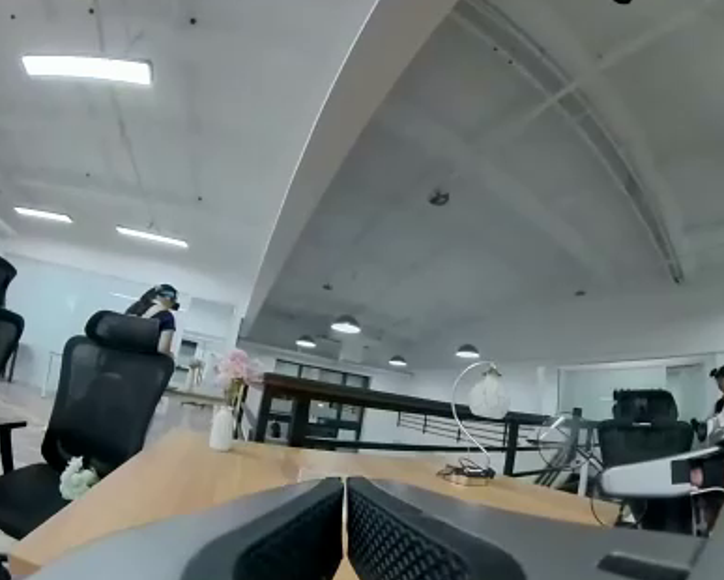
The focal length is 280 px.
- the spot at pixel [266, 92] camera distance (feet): 8.5
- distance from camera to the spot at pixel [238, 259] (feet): 17.7
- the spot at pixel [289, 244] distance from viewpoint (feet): 8.0
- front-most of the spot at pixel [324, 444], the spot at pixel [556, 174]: spot at pixel [324, 444]
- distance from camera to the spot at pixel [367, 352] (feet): 21.2
